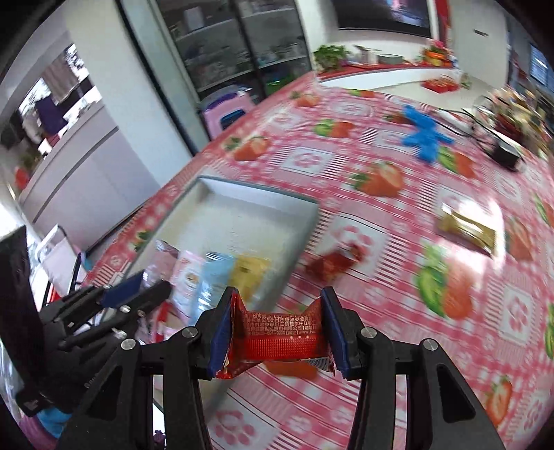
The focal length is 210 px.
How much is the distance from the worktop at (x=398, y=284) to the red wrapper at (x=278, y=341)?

16.1 cm

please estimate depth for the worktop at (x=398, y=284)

19.4 cm

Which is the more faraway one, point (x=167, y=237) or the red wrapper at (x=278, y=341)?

point (x=167, y=237)

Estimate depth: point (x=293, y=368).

17.4 cm

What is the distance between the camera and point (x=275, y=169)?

34.1 cm

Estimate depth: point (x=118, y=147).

92.2 cm

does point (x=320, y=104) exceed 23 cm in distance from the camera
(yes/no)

yes

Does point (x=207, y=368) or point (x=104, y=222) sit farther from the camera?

point (x=104, y=222)

